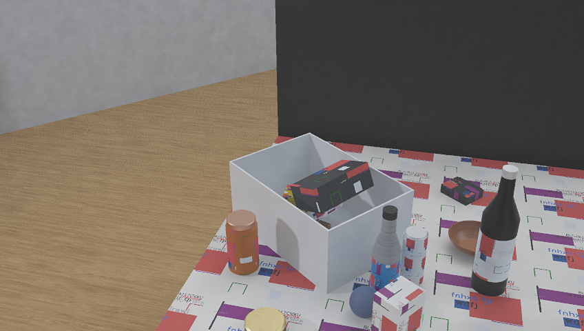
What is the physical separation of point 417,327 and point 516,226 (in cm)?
29.3

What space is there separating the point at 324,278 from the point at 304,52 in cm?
82.7

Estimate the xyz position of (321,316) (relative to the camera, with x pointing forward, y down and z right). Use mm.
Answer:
(1273, 318, 63)

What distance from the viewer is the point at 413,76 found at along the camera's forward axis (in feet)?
6.017

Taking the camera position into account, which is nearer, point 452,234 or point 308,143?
point 452,234

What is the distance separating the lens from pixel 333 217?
1587 millimetres

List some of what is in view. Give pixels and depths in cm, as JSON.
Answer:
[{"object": "bottle", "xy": [496, 238], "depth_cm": 124.8}, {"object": "jar", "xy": [242, 242], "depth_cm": 133.7}, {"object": "box", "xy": [332, 185], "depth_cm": 135.4}, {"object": "ball", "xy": [362, 301], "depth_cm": 123.0}]

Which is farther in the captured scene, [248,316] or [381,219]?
[381,219]

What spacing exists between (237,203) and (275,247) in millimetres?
167

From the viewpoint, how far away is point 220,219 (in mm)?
2812

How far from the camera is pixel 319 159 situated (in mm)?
1642

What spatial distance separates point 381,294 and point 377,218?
0.778ft

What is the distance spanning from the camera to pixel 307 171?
5.569ft

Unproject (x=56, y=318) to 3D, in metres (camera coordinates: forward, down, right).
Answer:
(2.254, 0.572, -0.878)

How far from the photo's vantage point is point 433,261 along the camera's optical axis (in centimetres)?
143.0

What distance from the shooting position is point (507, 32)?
1701 mm

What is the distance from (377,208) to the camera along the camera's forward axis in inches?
52.19

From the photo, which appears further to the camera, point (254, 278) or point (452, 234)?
point (452, 234)
